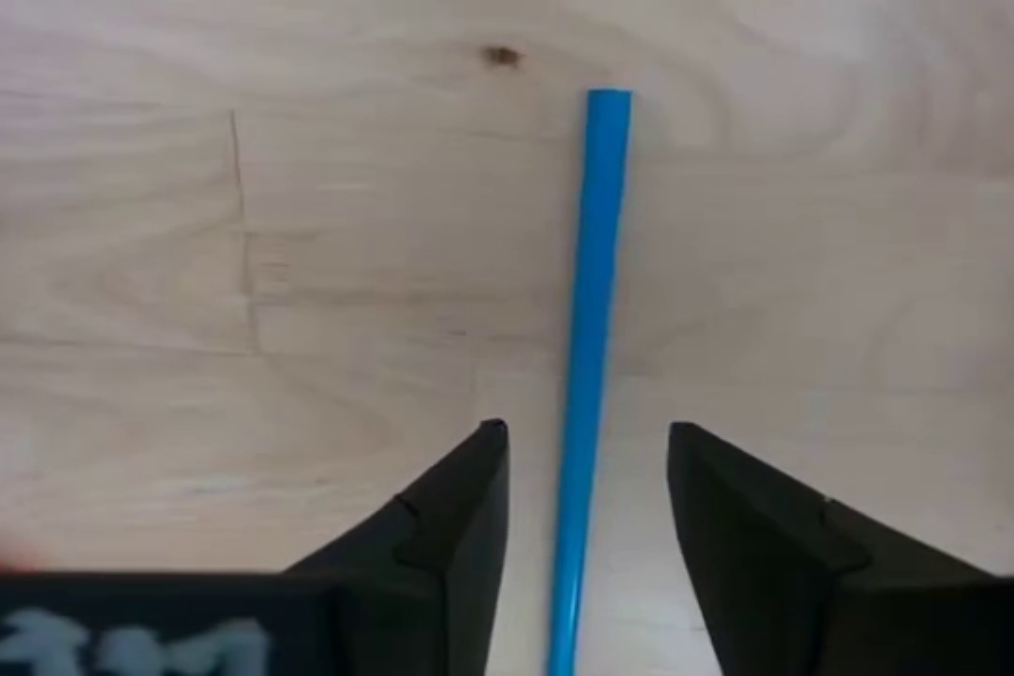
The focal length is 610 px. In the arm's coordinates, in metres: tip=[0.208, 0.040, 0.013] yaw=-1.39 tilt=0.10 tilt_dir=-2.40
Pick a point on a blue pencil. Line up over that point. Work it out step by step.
Blue pencil: at (607, 128)
Where the gripper would land: (575, 393)
Error right in the picture ≈ 0.004 m
Error up in the picture ≈ 0.052 m
Picture right, in the arm's axes = (cos(yaw), sin(yaw)) = (cos(-1.39), sin(-1.39)) = (0.180, -0.984)
Picture up, in the arm's axes = (-sin(yaw), cos(yaw)) = (0.984, 0.180)
Move = error right * picture right + error up * picture up = 0.004 * (0.180, -0.984) + 0.052 * (0.984, 0.180) = (0.052, 0.005) m
New position = tip + move = (0.208, 0.040) + (0.052, 0.005) = (0.260, 0.045) m
Length of the move = sqrt(0.052^2 + 0.005^2) = 0.052 m
Lined up before moving (within 0.02 m)? 0.052 >= 0.02, so no
